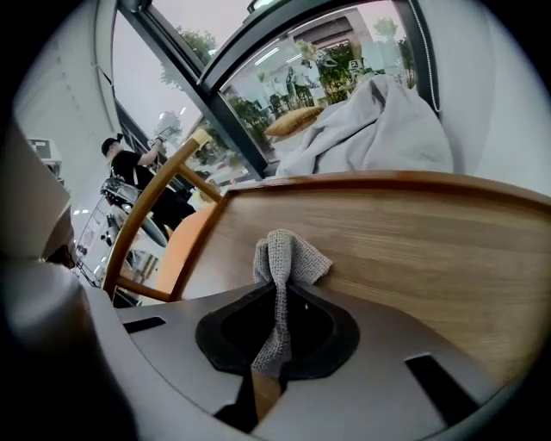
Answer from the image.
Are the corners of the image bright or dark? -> Dark
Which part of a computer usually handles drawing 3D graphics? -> The graphics card (GPU)
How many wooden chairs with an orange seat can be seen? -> Just one
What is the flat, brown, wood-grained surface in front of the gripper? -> It is a wooden table top.
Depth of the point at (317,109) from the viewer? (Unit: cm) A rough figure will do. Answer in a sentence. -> The depth of the point at (317,109) is 108 centimeters.
